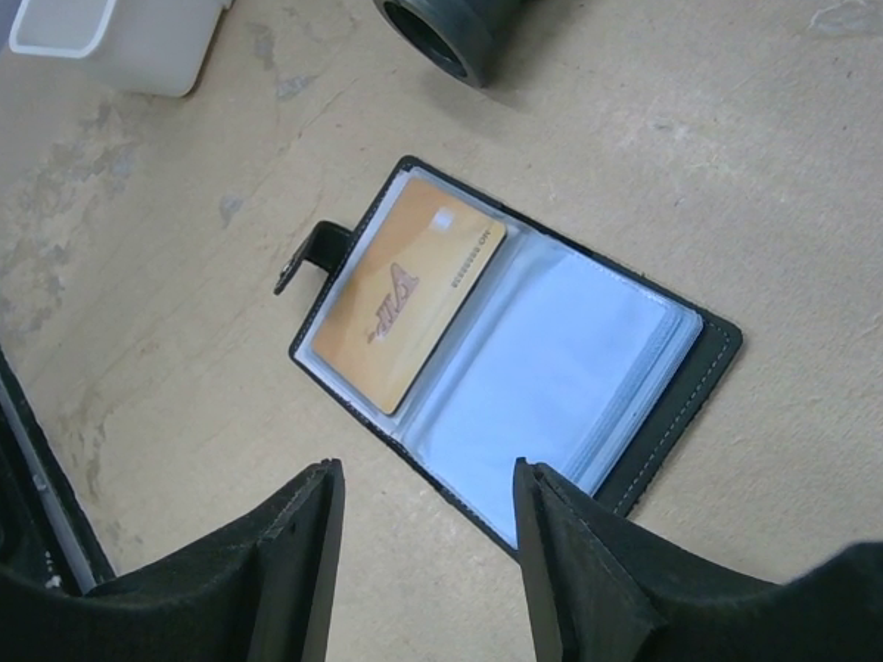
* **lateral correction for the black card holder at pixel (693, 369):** right
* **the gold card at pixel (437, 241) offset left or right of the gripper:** 0.002 m right
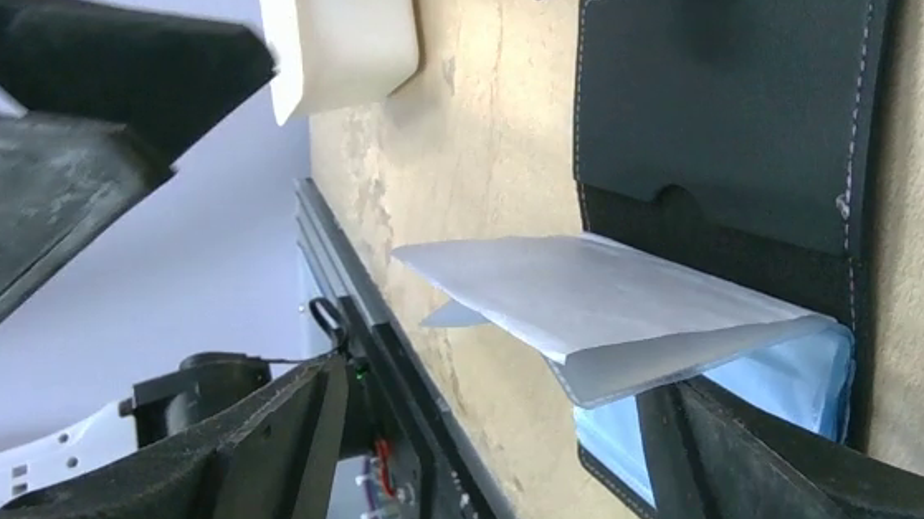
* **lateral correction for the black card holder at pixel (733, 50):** right
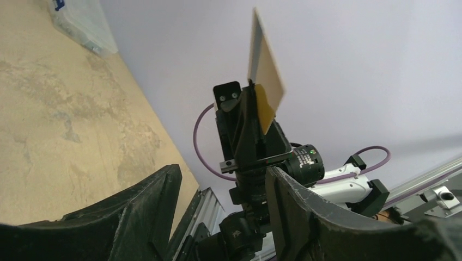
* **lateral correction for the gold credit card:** right
